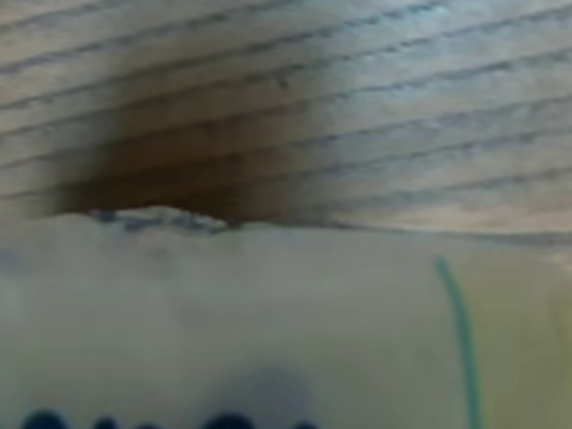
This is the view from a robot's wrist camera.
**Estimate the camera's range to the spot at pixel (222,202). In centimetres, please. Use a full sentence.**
Seen from the camera, the spot at pixel (222,202) lies at a depth of 15.0 cm.

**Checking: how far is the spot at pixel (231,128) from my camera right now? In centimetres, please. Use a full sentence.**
The spot at pixel (231,128) lies at roughly 14.7 cm from the camera.

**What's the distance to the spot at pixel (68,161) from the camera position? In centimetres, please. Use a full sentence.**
In camera coordinates, the spot at pixel (68,161) has a depth of 14.8 cm.

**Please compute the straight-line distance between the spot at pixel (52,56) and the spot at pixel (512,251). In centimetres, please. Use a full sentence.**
The straight-line distance between the spot at pixel (52,56) and the spot at pixel (512,251) is 10.1 cm.

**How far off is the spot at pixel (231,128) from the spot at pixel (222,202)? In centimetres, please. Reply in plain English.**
Straight-line distance, the spot at pixel (222,202) to the spot at pixel (231,128): 1.5 cm.

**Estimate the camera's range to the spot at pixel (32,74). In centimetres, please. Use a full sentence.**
The spot at pixel (32,74) is at a depth of 14.4 cm.

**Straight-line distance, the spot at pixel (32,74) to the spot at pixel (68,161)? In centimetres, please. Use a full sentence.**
The spot at pixel (32,74) and the spot at pixel (68,161) are 1.9 cm apart.

